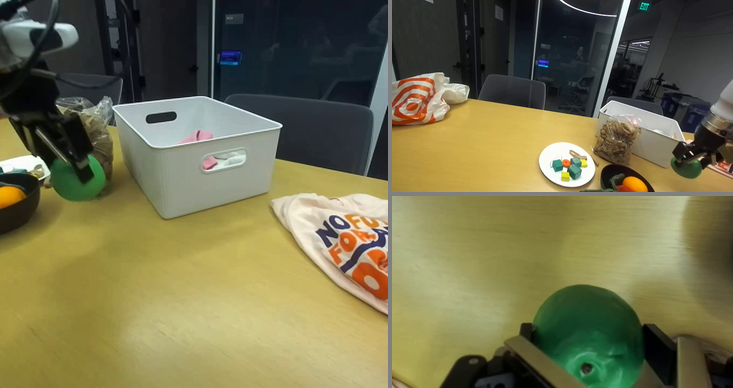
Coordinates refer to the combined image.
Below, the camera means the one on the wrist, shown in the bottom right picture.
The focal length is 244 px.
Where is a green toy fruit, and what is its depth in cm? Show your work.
Position in the image: (584, 319)
Edge pixels: (548, 297), (640, 372)
Span in the image = √((640 - 548)² + (372 - 297)²) = 119 px
Physical span ≈ 6.9 cm
Depth = focal length · physical span / span in the image = 244 · 6.9 / 119 = 14.1 cm
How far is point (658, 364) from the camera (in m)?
0.145
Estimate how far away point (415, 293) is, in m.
0.324
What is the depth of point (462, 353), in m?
0.374
